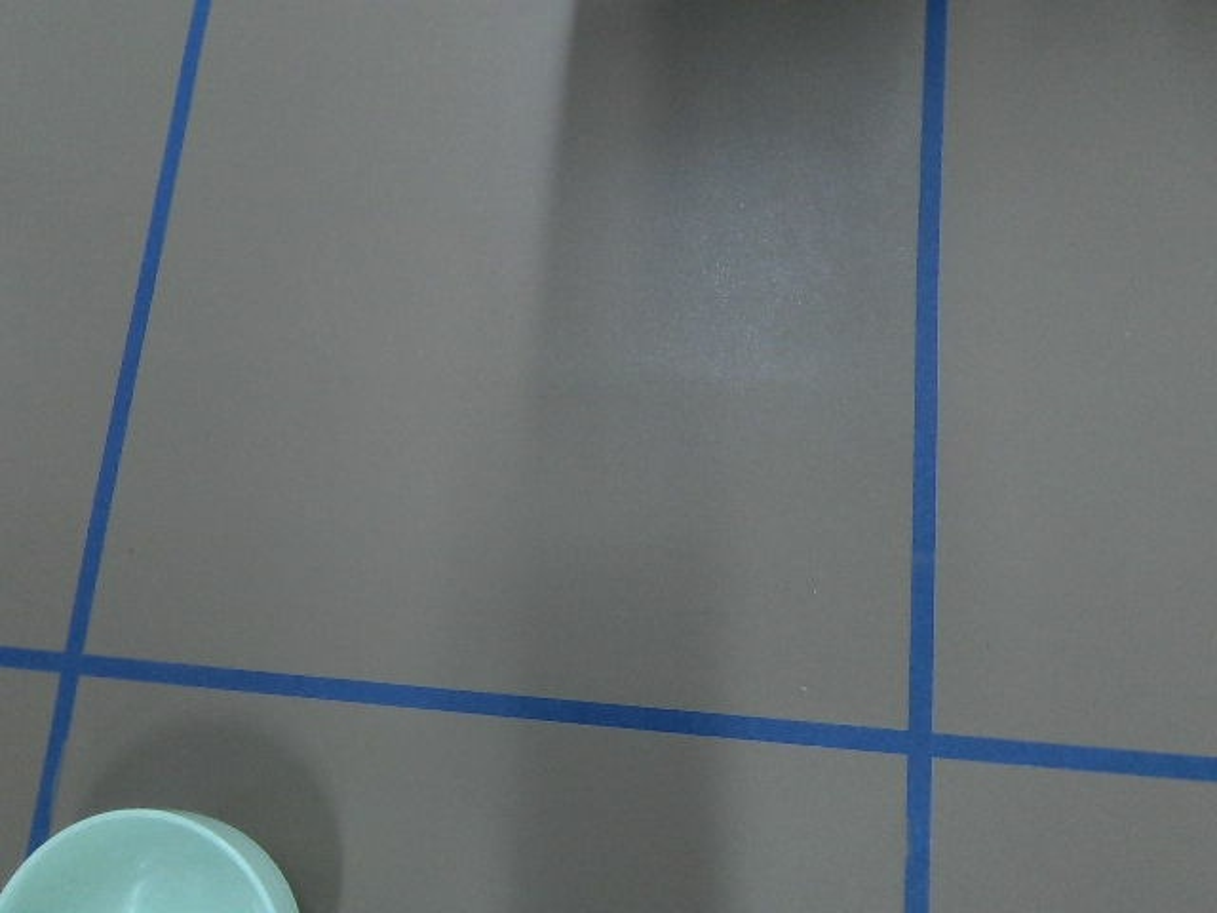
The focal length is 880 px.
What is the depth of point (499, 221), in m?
0.448
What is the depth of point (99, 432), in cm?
45.2
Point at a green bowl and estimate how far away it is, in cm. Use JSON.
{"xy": [134, 860], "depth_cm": 38.5}
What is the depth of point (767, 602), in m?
0.397
